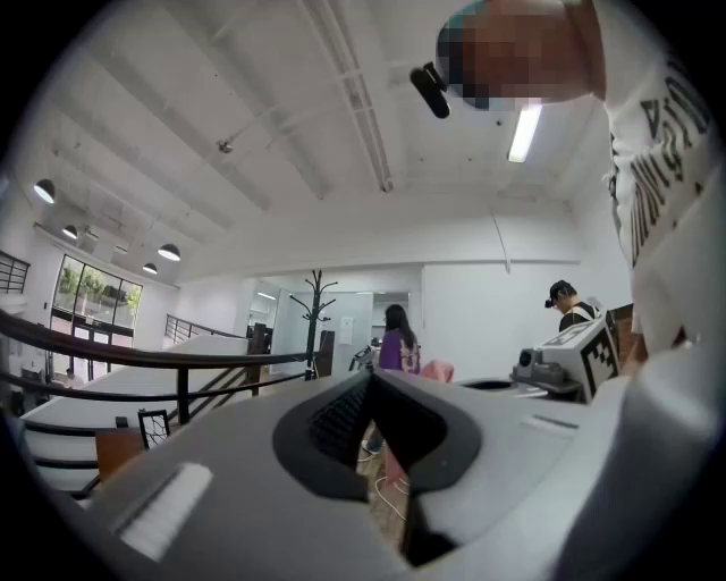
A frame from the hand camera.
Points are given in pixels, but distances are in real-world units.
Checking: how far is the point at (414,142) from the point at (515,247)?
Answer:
188.4 cm.
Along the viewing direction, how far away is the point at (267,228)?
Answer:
315.9 cm.
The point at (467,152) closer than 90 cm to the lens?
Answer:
No.
